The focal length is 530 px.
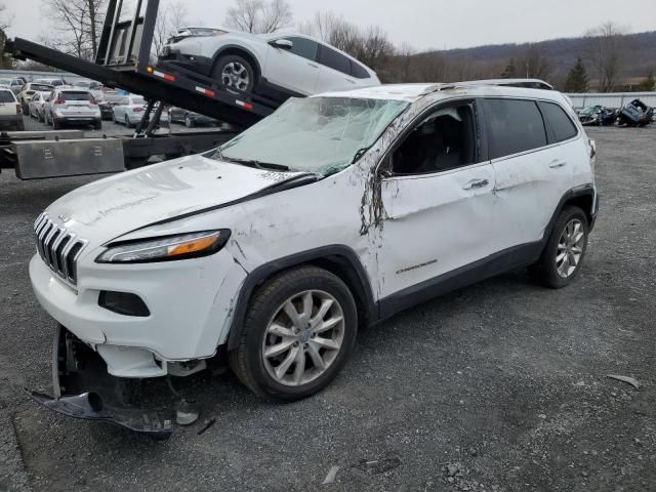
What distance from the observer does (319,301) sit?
3.04 m

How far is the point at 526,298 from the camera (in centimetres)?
462

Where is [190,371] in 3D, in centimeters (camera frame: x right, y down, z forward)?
(-71, 64, 273)

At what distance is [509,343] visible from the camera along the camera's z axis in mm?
3789

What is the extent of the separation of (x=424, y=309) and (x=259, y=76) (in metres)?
5.80

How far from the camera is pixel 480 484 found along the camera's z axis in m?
2.43

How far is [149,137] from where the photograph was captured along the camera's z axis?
8094 mm

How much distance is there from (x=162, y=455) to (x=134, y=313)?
0.73 meters

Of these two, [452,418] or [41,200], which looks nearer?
[452,418]

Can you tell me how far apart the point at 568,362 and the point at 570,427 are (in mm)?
786

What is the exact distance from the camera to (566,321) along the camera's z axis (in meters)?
4.18

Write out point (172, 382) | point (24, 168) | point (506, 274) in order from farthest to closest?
point (24, 168), point (506, 274), point (172, 382)

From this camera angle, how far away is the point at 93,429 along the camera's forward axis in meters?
2.79

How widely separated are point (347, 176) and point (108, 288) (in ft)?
4.64

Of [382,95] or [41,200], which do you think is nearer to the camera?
[382,95]

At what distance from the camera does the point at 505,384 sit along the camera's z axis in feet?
10.7

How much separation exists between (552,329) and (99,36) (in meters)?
7.72

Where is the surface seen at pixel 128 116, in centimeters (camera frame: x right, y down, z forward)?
(-848, -552, 2266)

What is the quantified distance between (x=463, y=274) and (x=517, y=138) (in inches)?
48.0

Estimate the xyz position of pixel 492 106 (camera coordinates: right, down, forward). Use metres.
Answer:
(1.24, -1.05, 4.01)

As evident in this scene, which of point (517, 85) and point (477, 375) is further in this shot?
point (517, 85)

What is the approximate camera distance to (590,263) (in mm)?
5621

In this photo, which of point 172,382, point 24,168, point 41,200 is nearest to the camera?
point 172,382
